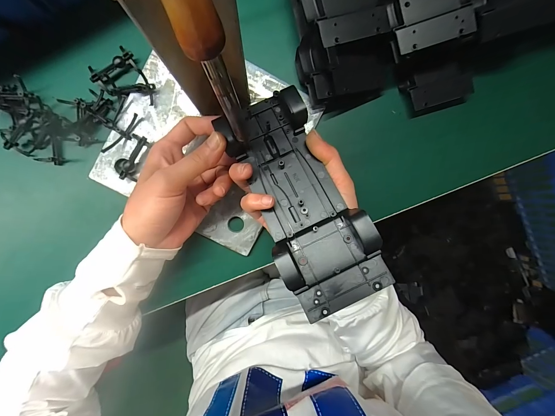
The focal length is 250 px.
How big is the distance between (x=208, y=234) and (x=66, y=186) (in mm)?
168

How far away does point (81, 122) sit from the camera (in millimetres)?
264

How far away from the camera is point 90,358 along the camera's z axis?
224mm

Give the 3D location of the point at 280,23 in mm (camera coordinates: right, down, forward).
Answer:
(4, -210, 284)

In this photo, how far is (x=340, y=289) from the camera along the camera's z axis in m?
0.19

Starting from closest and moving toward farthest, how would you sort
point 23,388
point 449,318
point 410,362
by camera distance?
point 23,388 → point 410,362 → point 449,318

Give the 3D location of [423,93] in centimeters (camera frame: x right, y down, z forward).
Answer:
(16.6, -13.0, 28.2)

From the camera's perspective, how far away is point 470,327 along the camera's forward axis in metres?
0.79

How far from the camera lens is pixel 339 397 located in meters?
0.23

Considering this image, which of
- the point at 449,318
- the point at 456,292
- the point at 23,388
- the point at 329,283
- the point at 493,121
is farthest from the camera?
the point at 456,292

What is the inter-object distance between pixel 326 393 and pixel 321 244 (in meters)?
0.15

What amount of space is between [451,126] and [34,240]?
1.682ft

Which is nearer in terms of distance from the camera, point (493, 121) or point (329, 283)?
point (329, 283)

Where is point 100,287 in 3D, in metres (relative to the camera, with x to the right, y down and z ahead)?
(-0.155, 0.070, 0.218)

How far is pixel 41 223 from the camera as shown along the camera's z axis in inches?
11.09

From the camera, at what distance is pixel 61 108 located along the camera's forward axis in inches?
10.85

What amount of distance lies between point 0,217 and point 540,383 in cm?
132.6

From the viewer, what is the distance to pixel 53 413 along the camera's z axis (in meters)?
0.23

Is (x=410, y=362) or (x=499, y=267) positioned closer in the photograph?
(x=410, y=362)

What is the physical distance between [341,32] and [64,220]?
1.168 ft

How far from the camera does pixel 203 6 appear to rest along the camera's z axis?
0.349ft

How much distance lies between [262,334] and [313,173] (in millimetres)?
258
